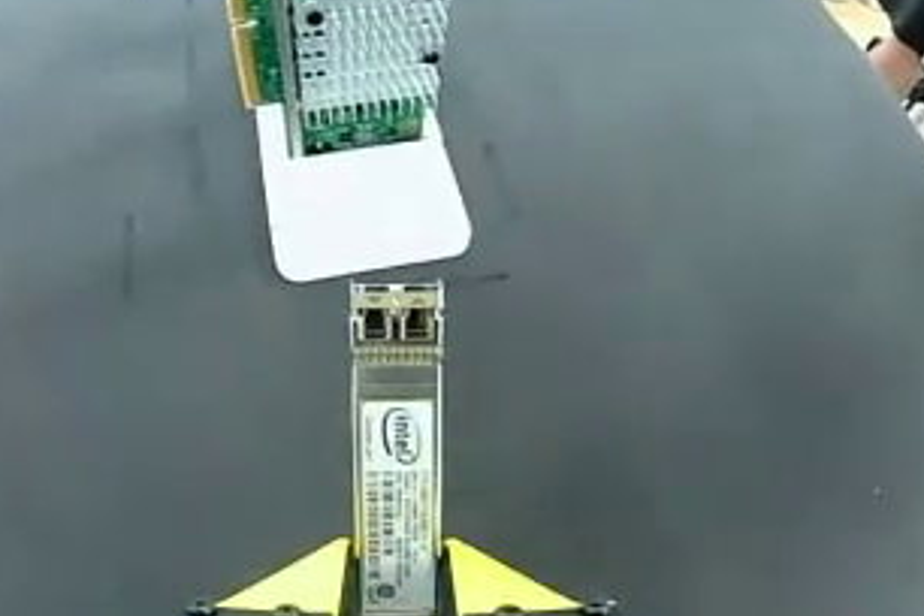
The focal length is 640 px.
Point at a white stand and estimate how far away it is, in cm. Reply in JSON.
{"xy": [375, 209], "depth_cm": 26.3}
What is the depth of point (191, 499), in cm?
20.7
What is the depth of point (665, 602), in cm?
19.4
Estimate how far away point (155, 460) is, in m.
0.212
